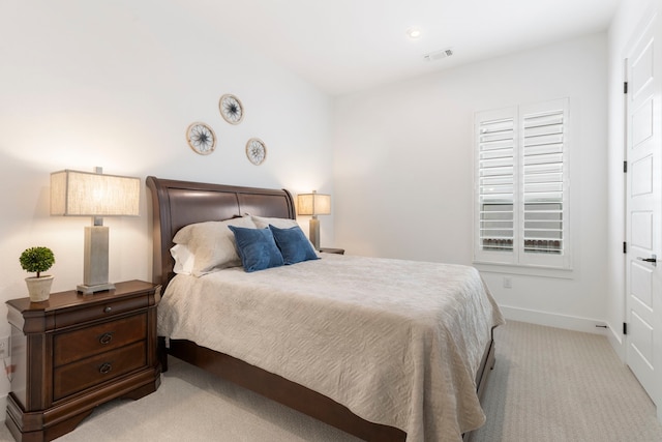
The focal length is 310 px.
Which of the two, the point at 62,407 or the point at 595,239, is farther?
the point at 595,239

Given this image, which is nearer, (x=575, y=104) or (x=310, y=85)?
(x=575, y=104)

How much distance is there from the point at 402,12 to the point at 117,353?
358 cm

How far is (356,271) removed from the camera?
246 centimetres

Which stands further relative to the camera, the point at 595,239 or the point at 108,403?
the point at 595,239

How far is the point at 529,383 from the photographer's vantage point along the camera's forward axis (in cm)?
226

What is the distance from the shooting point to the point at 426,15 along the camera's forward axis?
116 inches

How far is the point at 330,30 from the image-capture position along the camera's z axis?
126 inches

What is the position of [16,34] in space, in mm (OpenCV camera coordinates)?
(-1961, -1159, 1934)

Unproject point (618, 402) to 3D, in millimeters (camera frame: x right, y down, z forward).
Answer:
(1868, 1178, 2021)

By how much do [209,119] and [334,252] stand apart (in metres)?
2.12

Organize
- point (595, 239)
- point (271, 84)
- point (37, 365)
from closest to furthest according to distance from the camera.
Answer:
point (37, 365)
point (595, 239)
point (271, 84)

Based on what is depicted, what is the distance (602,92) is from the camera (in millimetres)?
3195

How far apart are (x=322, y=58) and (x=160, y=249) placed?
2868 mm

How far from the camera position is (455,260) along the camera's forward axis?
3.96 metres

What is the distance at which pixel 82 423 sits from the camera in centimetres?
183

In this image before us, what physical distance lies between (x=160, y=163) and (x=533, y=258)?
396cm

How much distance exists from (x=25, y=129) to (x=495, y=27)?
4037 millimetres

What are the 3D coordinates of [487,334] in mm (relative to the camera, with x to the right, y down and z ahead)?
(1079, 783, 2139)

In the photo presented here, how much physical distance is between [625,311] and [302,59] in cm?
412

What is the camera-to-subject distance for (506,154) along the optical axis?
3.63 metres

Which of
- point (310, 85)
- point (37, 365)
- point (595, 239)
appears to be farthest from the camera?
point (310, 85)

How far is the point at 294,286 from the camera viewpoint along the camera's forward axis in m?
1.96
